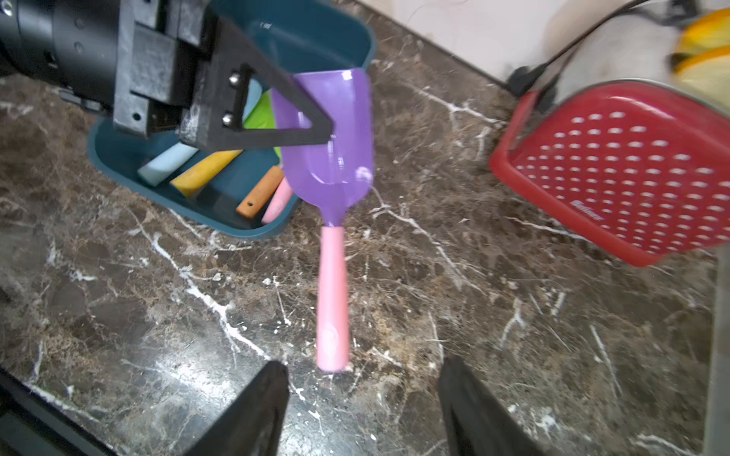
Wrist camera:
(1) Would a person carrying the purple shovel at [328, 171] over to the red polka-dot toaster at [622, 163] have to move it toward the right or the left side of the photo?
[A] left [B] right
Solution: B
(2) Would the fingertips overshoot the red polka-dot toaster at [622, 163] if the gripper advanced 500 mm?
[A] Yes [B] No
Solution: A
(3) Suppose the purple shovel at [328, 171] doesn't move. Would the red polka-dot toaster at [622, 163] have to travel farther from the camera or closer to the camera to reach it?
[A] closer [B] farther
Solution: A
